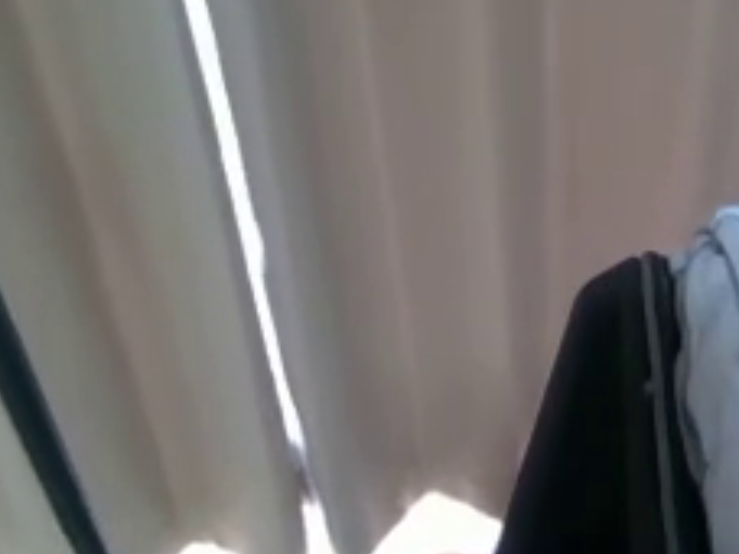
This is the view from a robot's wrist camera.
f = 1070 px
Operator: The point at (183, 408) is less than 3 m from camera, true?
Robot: yes
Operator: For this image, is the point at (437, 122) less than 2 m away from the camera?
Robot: yes
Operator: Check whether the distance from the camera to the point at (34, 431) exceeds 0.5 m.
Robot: yes
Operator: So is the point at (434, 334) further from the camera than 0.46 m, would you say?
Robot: yes
